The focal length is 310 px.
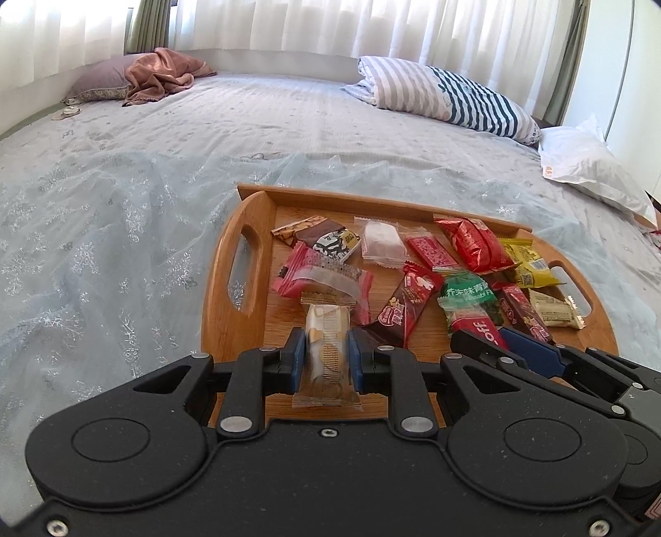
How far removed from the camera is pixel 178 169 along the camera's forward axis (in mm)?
330

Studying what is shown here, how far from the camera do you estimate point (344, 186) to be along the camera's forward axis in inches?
14.45

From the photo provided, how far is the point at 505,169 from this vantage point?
0.708 m

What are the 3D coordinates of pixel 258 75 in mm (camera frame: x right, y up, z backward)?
(-343, 898, -1277)

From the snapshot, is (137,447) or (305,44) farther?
(305,44)

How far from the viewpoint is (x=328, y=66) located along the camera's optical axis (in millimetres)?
1342

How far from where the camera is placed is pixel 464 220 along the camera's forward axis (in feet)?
0.959

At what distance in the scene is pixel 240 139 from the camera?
19.15 inches

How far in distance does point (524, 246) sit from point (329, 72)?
1426mm

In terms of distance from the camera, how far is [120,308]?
17.7 cm

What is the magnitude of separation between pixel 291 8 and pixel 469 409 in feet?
5.489

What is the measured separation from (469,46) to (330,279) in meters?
1.730

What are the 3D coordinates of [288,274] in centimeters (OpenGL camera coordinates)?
(-2.8, -0.9, -21.2)

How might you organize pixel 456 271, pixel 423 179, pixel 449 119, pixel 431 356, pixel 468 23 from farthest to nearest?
1. pixel 468 23
2. pixel 449 119
3. pixel 423 179
4. pixel 456 271
5. pixel 431 356

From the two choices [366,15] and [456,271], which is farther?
[366,15]

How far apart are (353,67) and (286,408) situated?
1604 mm

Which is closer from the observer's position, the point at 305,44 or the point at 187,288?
the point at 187,288

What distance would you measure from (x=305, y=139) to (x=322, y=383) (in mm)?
480

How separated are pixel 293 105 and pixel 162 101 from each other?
369mm

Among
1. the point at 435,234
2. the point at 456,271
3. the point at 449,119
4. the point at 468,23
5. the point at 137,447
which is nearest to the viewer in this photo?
the point at 137,447

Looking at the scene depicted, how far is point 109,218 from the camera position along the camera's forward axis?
22.4 cm

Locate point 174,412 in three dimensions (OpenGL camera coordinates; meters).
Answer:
(-0.036, -0.035, -0.059)

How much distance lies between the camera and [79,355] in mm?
138
